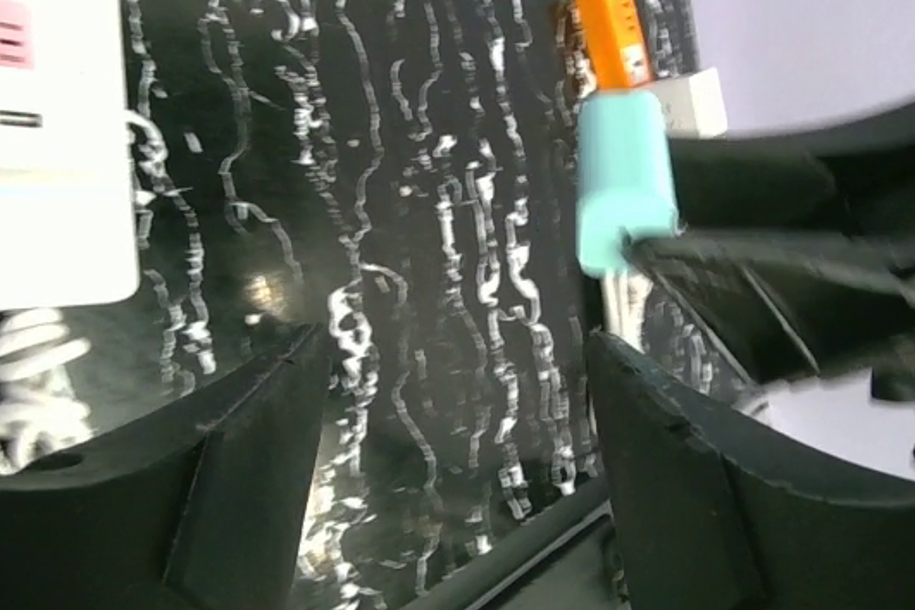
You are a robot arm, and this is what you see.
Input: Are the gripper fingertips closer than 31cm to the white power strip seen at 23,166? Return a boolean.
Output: true
